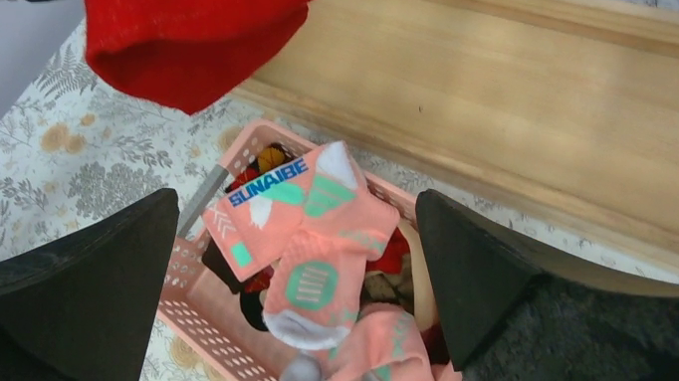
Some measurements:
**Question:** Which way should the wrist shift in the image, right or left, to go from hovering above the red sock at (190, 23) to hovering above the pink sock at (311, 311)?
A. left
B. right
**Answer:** B. right

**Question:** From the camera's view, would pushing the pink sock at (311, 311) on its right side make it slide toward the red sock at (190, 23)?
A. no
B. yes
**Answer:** B. yes

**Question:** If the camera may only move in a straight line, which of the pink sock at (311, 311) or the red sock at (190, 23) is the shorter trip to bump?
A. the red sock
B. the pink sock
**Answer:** A. the red sock

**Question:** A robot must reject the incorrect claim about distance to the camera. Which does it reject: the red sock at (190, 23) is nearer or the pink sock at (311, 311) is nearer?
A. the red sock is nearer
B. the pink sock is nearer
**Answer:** B. the pink sock is nearer

